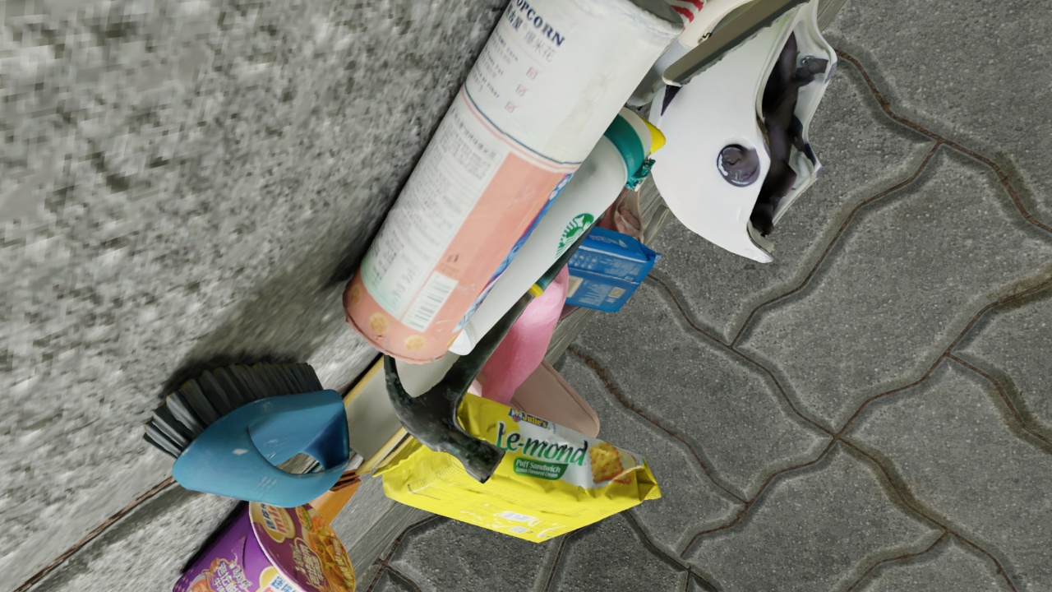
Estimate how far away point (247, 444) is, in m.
0.358
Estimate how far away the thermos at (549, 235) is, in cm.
54.4
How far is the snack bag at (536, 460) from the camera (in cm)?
72.3
